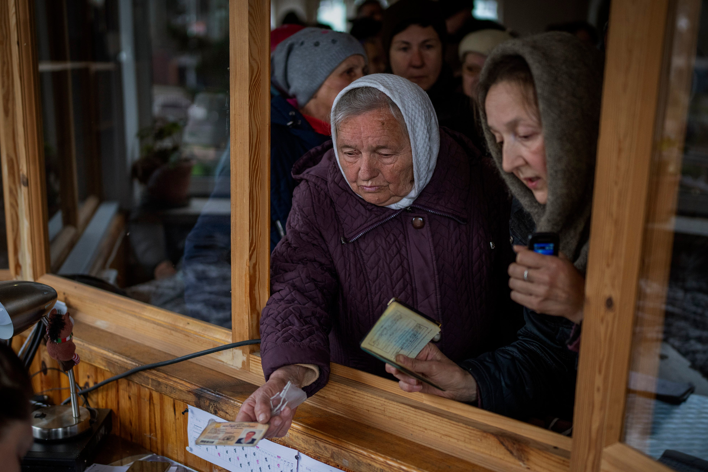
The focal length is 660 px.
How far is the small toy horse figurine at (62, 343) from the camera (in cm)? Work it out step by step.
Edge pixels: (54, 308), (65, 371)
True span ≈ 17.0 cm
Span in the image = √((65 − 54)² + (371 − 308)²) = 64 px
Distance from the camera = focal length × true span ÷ span in the image = 660 × 17.0 ÷ 64 = 175.3 cm
